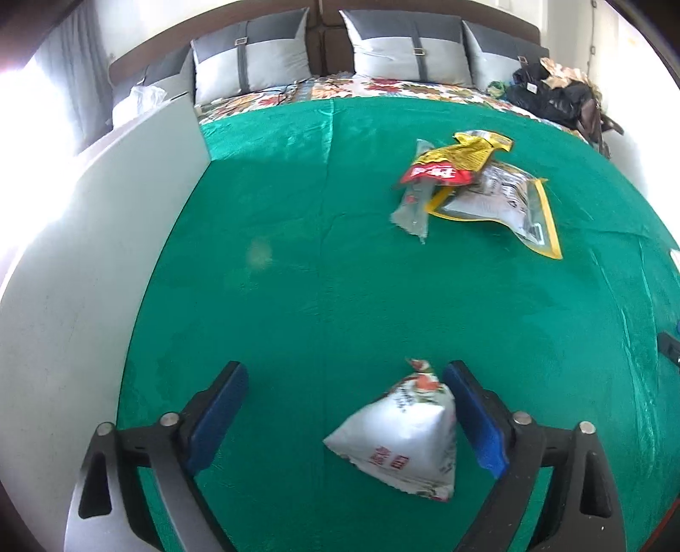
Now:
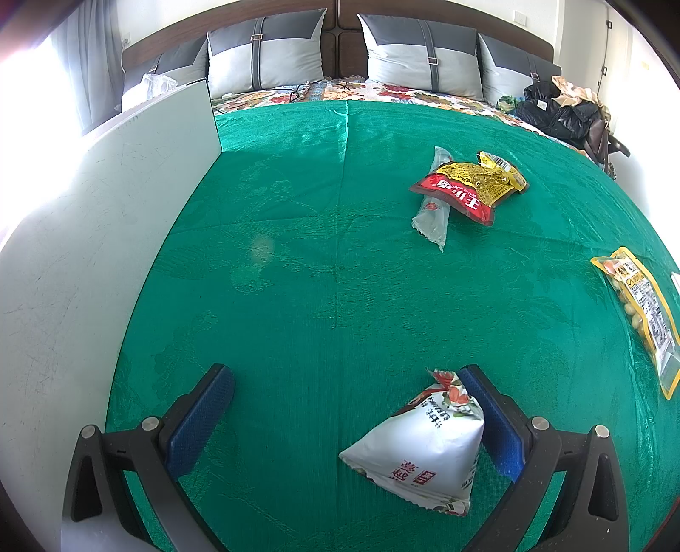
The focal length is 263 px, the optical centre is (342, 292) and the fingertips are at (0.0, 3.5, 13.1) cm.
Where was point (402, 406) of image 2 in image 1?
[380, 395]
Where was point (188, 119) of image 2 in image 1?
[174, 134]
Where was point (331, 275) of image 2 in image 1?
[314, 274]
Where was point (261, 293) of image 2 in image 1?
[251, 295]
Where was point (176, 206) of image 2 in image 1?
[169, 218]
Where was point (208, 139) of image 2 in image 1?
[195, 150]
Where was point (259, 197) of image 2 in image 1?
[246, 204]
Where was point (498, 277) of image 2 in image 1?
[480, 264]
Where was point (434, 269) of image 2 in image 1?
[415, 261]
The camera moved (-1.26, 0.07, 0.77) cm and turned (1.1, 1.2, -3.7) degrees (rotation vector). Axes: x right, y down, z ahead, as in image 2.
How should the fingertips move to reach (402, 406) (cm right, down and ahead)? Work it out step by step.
Match in image 1: (380, 395)
Lens distortion: too large to triangulate
Depth by eye ≈ 10.4 cm
Right of the camera ≈ 2.6 cm
Down from the camera ≈ 4.9 cm
From the fingertips = (right, down, depth) - fingertips = (2.6, 4.9, 10.4) - (0.0, 3.5, 13.1) = (2.6, 1.4, -2.7) cm
If I closed now, would that point be between the fingertips? maybe
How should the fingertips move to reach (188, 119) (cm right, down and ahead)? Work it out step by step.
Match in image 1: (174, 134)
Lens distortion: too large to triangulate
Depth by eye ≈ 17.1 cm
Right of the camera ≈ -14.2 cm
Down from the camera ≈ -16.0 cm
From the fingertips = (right, down, depth) - fingertips = (-14.2, -16.0, 17.1) - (0.0, 3.5, 13.1) = (-14.2, -19.5, 4.0) cm
If I closed now, would that point be between the fingertips? no
